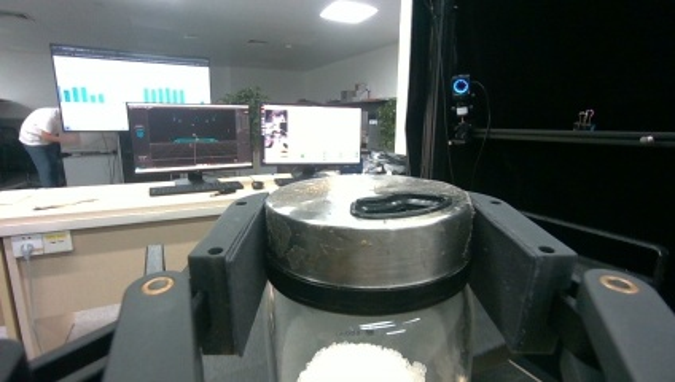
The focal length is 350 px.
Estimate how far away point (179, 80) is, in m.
3.63
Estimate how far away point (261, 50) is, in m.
5.14
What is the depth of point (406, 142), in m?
1.44
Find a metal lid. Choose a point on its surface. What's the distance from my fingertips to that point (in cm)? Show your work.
Where the fingertips would meet: at (368, 211), depth ≈ 11.2 cm
Metal lid: at (368, 231), depth ≈ 7.2 cm
Ahead = object depth − fingertip depth = 7.2 − 11.2 = -4.0 cm
Right of the fingertips ≈ -0.4 cm
Down from the fingertips ≈ 0.2 cm
Straight-line distance = √(ahead² + right² + down²) = √((-4.0)² + (-0.4)² + 0.2²) = 4.0 cm
